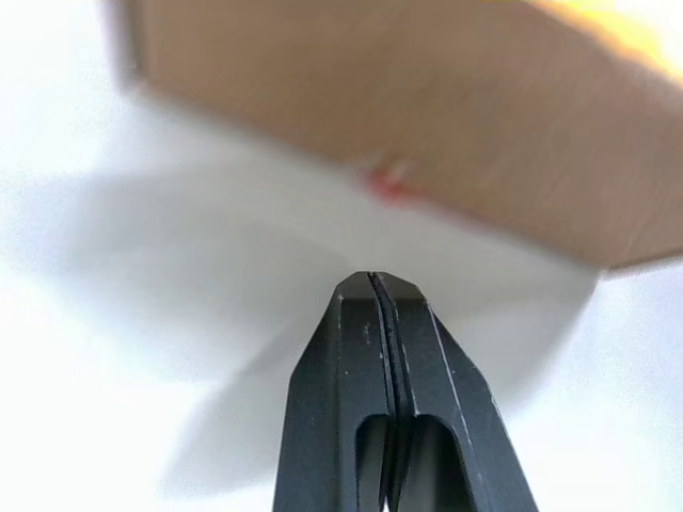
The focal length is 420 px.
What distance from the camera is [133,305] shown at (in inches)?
3.36

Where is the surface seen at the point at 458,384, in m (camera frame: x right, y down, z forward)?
(0.017, 0.019, 0.061)

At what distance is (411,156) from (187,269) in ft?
0.175

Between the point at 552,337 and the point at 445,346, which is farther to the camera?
the point at 552,337

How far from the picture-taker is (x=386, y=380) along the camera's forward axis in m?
0.062

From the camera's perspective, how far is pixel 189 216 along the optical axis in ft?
0.299

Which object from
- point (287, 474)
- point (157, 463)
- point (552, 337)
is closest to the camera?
point (287, 474)

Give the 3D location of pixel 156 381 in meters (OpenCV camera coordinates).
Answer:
(-0.037, 0.025, 0.084)

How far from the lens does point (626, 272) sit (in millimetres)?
130

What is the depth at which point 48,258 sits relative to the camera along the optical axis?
82mm

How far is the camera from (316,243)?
0.098 m

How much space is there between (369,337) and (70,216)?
0.065m

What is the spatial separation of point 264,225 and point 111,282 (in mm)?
33

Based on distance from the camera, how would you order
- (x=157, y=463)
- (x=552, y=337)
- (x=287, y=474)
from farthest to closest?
(x=552, y=337) > (x=157, y=463) > (x=287, y=474)

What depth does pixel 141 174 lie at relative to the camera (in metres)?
0.090

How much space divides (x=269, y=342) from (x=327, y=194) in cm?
3.7

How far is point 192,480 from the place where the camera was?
82 millimetres

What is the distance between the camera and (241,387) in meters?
0.088

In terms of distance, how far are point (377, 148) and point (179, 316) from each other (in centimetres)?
5.4

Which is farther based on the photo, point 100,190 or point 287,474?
point 100,190

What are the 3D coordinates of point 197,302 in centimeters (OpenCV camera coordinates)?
(-3.0, 1.0, 8.9)

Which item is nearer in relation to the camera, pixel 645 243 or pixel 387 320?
pixel 387 320
